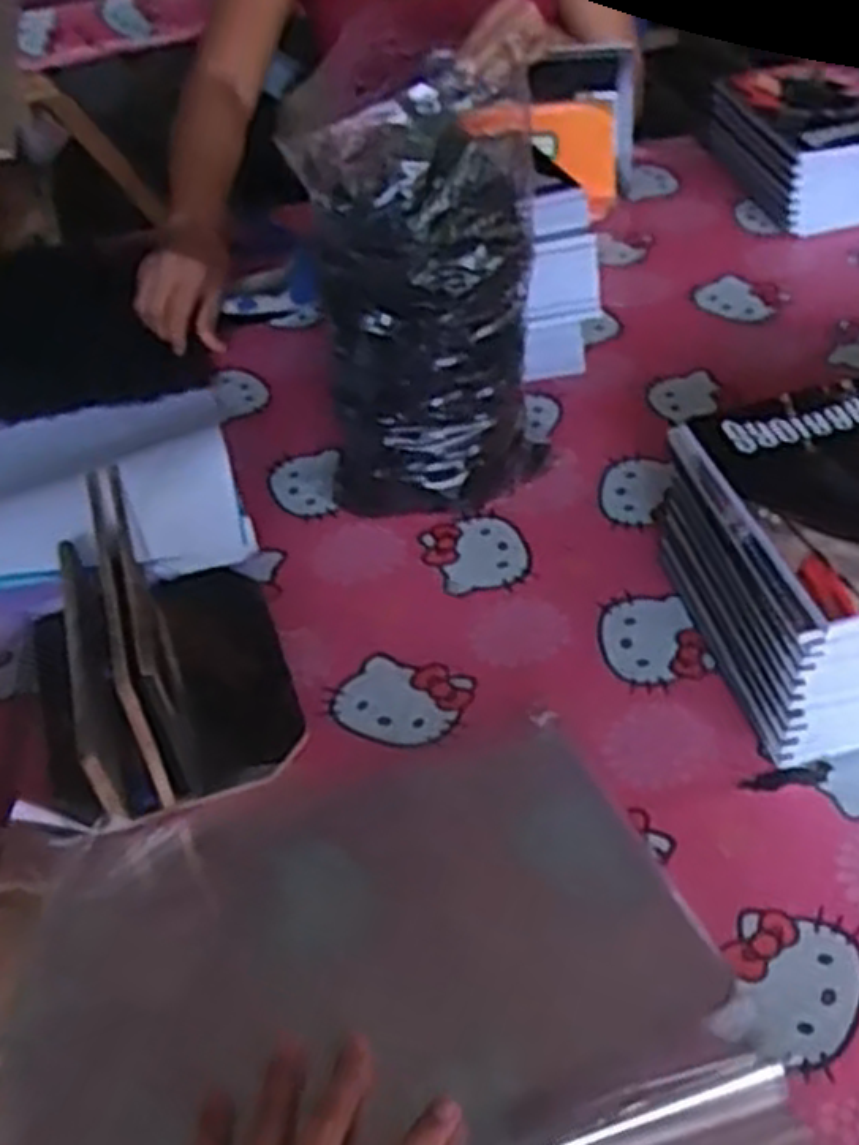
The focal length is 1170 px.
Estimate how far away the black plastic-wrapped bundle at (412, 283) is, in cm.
79.7
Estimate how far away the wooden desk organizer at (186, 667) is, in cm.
73.6
